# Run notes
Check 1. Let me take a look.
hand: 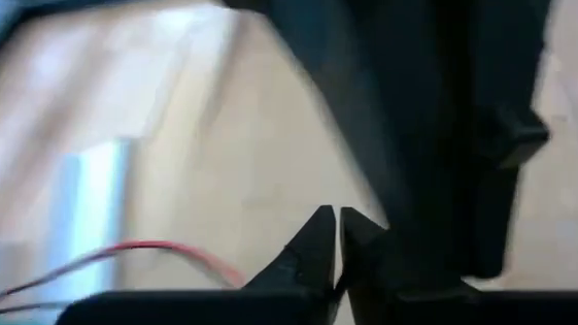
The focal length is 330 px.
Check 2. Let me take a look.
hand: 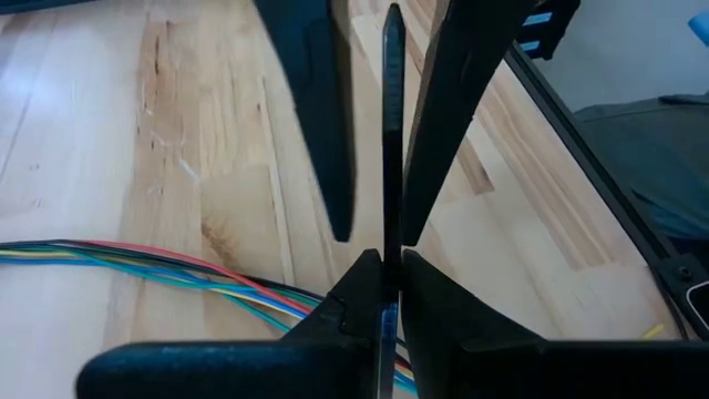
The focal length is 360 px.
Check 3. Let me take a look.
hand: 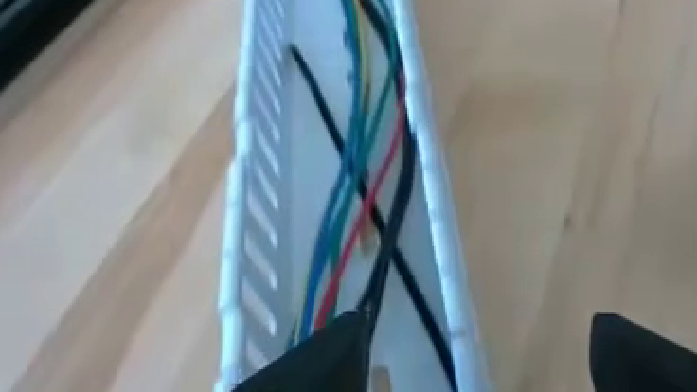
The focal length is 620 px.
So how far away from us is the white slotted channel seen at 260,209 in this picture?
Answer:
~18.6 cm.
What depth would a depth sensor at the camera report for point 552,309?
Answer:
~16.6 cm.
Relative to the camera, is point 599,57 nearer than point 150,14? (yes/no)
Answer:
Yes.
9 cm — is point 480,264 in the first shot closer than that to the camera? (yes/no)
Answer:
Yes.
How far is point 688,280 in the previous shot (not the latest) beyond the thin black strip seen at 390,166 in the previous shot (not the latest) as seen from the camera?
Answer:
~9.7 cm.
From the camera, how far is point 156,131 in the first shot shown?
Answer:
~26.6 cm.
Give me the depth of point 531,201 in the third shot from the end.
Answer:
~16.3 cm.
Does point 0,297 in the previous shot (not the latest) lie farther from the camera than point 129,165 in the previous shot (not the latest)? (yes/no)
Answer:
No.
